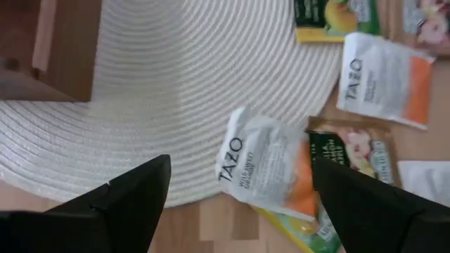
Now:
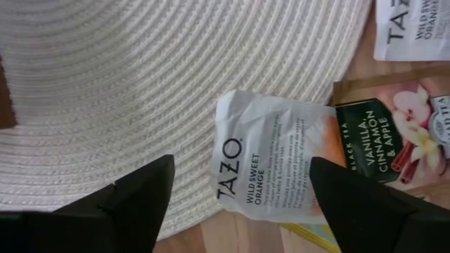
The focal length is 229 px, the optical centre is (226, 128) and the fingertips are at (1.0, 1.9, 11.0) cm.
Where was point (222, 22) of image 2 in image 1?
[244, 66]
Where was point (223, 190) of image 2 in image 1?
[223, 174]
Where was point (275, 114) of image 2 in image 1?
[268, 129]
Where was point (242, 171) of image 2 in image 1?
[240, 162]
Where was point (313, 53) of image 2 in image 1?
[299, 97]
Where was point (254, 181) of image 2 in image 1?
[247, 171]
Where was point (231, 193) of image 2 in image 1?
[229, 176]
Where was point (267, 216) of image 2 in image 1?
[252, 199]
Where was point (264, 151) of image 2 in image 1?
[257, 151]
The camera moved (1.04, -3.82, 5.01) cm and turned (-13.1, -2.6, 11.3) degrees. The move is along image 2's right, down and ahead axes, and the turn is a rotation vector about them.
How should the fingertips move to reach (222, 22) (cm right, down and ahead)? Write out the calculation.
Match in image 1: (244, 66)
Lens distortion: small
With the camera's turn undone = (244, 66) rotated by (13.1, 2.6, -11.3) degrees = (237, 1)
Disparity in y = 1 - 22 = -21 px
Pixels from centre = 1 - 128 = -127 px
Depth = (focal length · move down - pixels from centre · move ahead) / disparity = (229 · (-3.82) - (-127) · 5.01) / (-21) = (-874.78 - (-636.27)) / (-21) = -238.51 / (-21) = 11.4 cm
Right of the camera = (x - centre x) · depth / focal length = (222 - 226) · 11.4 / 229 = -0.2 cm
Down from the camera = (y - centre y) · depth / focal length = (22 - 128) · 11.4 / 229 = -5.3 cm
From the fingertips = (right, down, depth) - fingertips = (-0.2, -5.3, 11.4) - (1.0, 1.9, 11.0) = (-1.2, -7.2, 0.4) cm
Is that point where the fingertips would close? no
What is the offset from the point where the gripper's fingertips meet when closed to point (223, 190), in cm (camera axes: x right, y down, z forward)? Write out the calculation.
Match in image 1: (223, 174)
Lens distortion: small
With the camera's turn undone = (223, 174) rotated by (13.1, 2.6, -11.3) degrees = (237, 120)
Disparity in y = 120 - 190 = -70 px
Pixels from centre = 120 - 128 = -8 px
Depth = (focal length · move down - pixels from centre · move ahead) / disparity = (229 · (-3.82) - (-8) · 5.01) / (-70) = (-874.78 - (-40.08)) / (-70) = -834.7 / (-70) = 11.9 cm
Right of the camera = (x - centre x) · depth / focal length = (223 - 226) · 11.9 / 229 = -0.2 cm
Down from the camera = (y - centre y) · depth / focal length = (190 - 128) · 11.9 / 229 = 3.2 cm
From the fingertips = (right, down, depth) - fingertips = (-0.2, 3.2, 11.9) - (1.0, 1.9, 11.0) = (-1.2, 1.3, 0.9) cm
Is that point where the fingertips would close? maybe
